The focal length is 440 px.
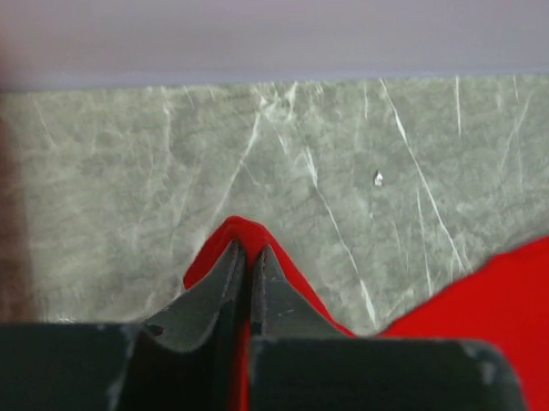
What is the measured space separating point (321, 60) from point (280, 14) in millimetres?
76

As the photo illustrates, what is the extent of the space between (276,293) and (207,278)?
0.02m

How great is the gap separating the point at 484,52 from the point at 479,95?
4.5cm

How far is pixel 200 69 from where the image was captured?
1.033 feet

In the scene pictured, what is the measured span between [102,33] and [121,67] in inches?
1.48

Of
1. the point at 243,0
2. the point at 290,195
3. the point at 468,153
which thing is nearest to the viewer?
the point at 243,0

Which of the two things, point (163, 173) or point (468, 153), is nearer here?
point (163, 173)

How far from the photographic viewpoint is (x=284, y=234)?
31.7 centimetres

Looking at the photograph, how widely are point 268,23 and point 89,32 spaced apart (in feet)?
0.36

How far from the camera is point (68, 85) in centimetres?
28.7

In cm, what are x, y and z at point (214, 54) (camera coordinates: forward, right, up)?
(30.1, -4.2, 10.5)

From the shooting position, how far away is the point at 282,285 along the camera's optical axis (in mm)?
104

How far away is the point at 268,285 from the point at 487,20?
13.31 inches

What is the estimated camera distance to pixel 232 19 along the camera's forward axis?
26.9 centimetres

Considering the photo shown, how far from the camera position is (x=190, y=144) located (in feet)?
1.01

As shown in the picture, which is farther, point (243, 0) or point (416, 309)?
point (416, 309)

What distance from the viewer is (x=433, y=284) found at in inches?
13.94

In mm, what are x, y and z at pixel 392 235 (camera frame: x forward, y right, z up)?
(350, 94, -24)

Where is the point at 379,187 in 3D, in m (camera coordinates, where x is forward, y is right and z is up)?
(0.357, 0.086, 0.015)

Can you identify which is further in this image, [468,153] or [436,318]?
[468,153]

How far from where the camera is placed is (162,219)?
28.8cm

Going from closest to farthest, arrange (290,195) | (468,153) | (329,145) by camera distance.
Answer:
(290,195) → (329,145) → (468,153)

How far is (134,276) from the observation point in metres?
0.27
